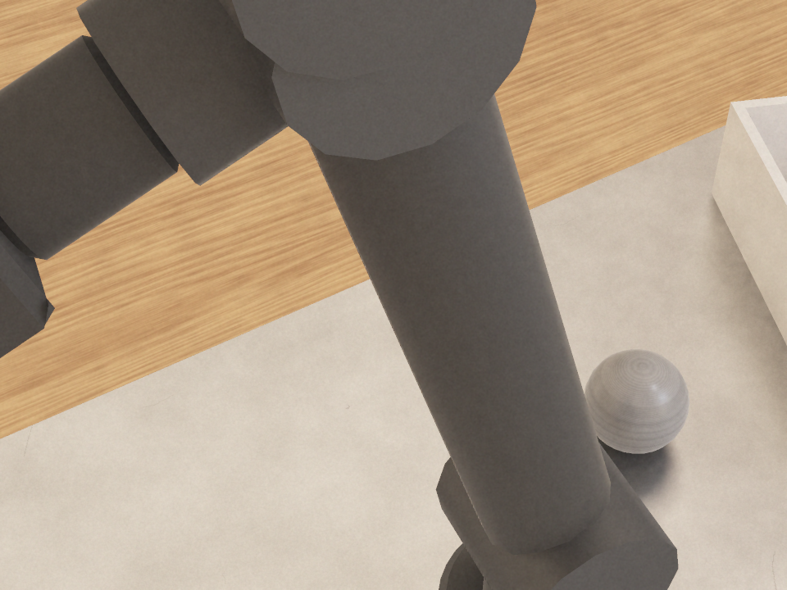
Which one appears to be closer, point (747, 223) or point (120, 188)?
point (120, 188)

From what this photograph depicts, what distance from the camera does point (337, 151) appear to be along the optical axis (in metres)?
0.424

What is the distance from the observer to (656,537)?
656 mm

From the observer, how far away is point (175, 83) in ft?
1.334

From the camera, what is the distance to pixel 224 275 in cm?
224.7

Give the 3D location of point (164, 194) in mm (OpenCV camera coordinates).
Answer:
(-355, -156, 2371)

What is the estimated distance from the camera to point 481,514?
2.123 ft

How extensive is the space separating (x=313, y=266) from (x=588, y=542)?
1636mm

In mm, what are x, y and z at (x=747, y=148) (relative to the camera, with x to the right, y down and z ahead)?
(214, -89, 927)

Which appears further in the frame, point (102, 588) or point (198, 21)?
point (102, 588)

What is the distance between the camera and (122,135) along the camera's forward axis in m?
0.414

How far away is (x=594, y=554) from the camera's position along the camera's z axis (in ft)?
2.102

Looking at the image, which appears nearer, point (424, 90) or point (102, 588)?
point (424, 90)

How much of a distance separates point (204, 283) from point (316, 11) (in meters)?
1.868

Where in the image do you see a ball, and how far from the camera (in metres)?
(637, 401), 0.805 metres

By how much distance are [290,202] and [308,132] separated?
6.409ft

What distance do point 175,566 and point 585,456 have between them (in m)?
0.265

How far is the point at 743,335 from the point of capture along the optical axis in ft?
2.979
